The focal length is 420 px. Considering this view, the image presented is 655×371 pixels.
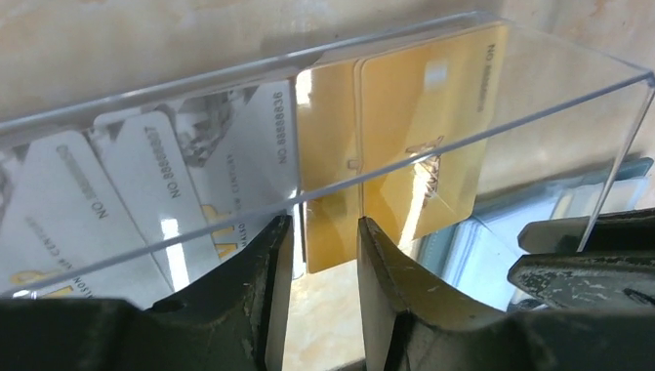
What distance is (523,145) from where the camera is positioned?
0.202 m

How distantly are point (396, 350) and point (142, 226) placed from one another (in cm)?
8.7

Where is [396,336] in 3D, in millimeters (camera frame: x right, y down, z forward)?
(11, 25, 71)

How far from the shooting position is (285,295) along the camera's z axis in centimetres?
13.4

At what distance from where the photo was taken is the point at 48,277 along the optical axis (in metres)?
0.121

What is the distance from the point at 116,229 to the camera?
0.122 meters

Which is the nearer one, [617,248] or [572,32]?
[617,248]

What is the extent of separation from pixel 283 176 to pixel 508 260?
153mm

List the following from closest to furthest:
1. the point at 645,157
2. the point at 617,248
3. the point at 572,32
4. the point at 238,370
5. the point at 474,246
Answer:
the point at 238,370 < the point at 617,248 < the point at 572,32 < the point at 474,246 < the point at 645,157

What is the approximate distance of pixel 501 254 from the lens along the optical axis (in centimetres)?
22.5

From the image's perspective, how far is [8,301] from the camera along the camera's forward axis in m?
0.034

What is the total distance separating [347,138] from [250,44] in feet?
0.137

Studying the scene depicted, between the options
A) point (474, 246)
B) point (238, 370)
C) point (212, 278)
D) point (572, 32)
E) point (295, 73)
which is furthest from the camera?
point (474, 246)

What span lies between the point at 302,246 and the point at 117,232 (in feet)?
0.209

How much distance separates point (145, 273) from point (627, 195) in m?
0.272

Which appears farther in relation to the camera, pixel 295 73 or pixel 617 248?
pixel 617 248

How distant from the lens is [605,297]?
138mm

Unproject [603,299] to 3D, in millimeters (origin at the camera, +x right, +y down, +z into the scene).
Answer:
(90, 37, 139)

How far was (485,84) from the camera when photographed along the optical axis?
14.6 centimetres

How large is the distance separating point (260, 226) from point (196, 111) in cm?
4.8

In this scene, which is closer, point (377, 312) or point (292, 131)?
point (377, 312)

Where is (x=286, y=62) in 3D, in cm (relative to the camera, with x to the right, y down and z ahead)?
(-1.2, -3.7, 12.5)

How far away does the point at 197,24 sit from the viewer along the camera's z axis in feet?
0.362
